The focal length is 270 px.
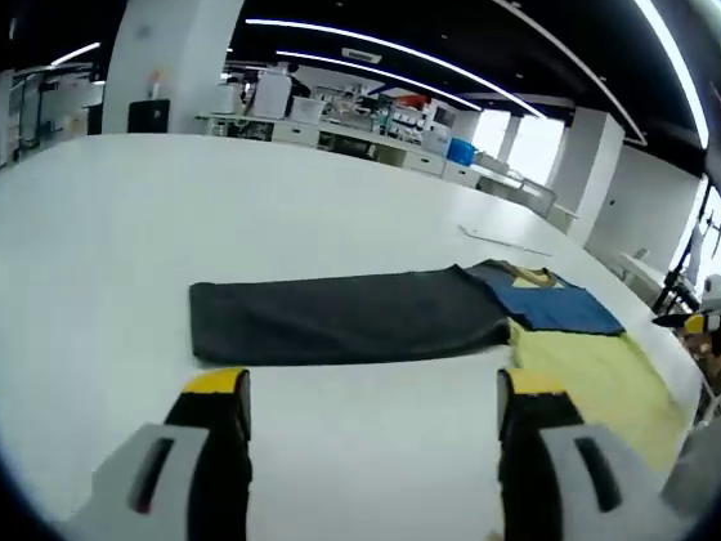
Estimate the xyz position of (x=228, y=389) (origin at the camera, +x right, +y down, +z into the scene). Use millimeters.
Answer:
(-51, 46, 88)

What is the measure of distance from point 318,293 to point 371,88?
6932 mm

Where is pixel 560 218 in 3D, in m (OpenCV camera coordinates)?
(2.875, -0.717, 3.072)

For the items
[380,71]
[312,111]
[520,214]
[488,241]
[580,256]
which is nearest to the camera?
[488,241]

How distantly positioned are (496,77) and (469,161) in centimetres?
330.1

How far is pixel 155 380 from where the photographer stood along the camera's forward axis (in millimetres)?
130

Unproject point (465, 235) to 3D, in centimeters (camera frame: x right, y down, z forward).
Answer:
(21.1, -7.0, 51.4)

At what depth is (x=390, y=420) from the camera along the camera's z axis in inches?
6.27

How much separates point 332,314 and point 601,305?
1.713 feet

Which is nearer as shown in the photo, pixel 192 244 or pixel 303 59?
pixel 192 244

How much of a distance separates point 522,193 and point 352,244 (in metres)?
2.95

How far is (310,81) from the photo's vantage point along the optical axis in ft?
17.29

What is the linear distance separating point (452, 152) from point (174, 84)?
9.556 feet

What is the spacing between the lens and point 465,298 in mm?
304

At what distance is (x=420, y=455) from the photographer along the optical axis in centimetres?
13.9

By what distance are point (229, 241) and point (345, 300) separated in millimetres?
156

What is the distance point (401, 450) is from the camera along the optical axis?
14.0 centimetres

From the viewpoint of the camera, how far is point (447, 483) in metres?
0.12

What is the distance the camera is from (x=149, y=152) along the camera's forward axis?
553mm

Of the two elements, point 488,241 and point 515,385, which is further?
point 488,241

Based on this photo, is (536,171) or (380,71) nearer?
(536,171)

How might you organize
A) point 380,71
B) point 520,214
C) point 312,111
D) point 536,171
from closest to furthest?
point 520,214 → point 312,111 → point 536,171 → point 380,71

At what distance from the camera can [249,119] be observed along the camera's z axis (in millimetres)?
1901
